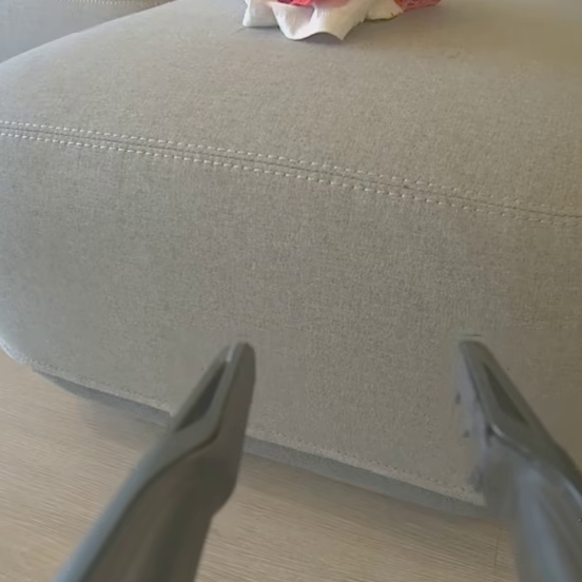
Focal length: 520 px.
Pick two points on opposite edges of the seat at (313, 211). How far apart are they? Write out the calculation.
Physical size ≈ 34.8 cm
Opposite edges: (282, 37), (363, 484)
Size in pixels = sqrt((363 - 282)^2 + (484 - 37)^2) = 454 px
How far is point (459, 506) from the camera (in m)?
0.41
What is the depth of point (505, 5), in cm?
47.1
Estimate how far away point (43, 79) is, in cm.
35.4
